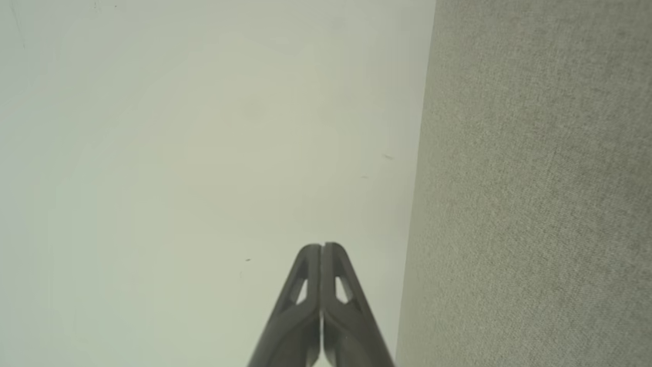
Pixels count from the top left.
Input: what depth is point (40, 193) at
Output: ~23.7 inches
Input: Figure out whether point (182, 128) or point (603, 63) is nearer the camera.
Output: Point (603, 63)
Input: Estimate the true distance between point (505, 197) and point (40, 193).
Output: ~26.6 inches
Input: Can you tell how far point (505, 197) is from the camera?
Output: ~8.7 inches
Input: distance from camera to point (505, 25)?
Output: ~9.2 inches
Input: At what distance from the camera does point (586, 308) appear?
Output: ~6.1 inches
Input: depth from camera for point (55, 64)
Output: ~21.8 inches
